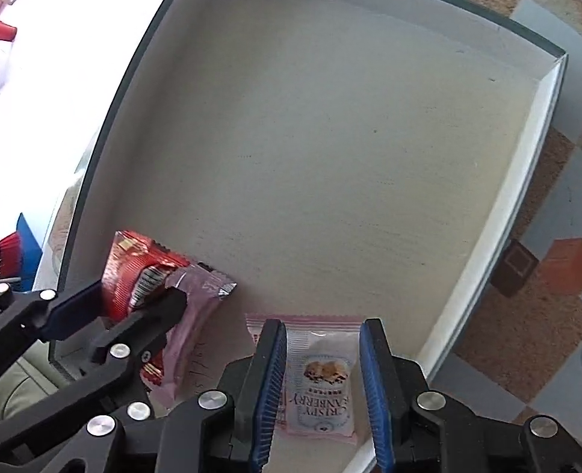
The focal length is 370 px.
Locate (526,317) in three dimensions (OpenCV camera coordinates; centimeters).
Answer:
(12.9, 4.5, 17.2)

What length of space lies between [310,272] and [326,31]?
0.139 metres

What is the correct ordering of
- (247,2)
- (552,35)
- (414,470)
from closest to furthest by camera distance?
(414,470), (552,35), (247,2)

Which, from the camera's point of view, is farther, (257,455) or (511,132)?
(511,132)

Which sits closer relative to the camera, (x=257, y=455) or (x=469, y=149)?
(x=257, y=455)

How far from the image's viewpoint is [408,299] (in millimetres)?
177

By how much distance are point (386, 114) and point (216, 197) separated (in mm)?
106

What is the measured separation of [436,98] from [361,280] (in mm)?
102

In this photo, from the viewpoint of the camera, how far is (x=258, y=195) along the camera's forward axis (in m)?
0.204

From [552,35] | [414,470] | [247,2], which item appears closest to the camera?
[414,470]

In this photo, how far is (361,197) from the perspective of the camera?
0.185 metres

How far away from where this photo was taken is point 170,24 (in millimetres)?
200

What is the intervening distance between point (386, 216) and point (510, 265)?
0.075 metres

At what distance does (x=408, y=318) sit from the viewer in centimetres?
17.7

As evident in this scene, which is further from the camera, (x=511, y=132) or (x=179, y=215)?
(x=179, y=215)

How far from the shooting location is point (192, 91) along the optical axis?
22.0 cm

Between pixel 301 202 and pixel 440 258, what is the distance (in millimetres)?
77

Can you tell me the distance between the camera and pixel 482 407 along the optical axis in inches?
7.08

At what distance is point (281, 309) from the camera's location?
0.646ft

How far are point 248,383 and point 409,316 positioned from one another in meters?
0.115

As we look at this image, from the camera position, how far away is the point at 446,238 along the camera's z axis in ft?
0.561

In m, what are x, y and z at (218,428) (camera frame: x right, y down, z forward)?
(-0.016, 0.042, 0.072)

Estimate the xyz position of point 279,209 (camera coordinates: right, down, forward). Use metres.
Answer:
(-0.006, -0.015, 0.200)
